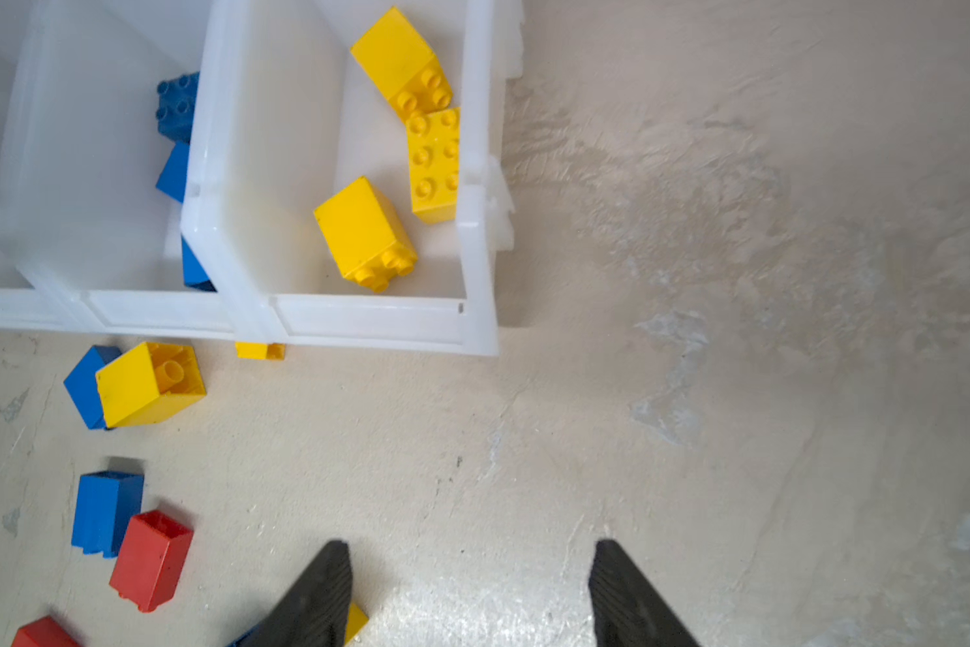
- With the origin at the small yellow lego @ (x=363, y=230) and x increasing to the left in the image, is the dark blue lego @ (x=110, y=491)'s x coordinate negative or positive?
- positive
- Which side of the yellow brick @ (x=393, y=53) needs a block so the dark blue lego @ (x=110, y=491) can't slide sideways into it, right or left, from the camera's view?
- left
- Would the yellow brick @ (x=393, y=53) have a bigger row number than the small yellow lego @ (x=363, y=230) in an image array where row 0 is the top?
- no
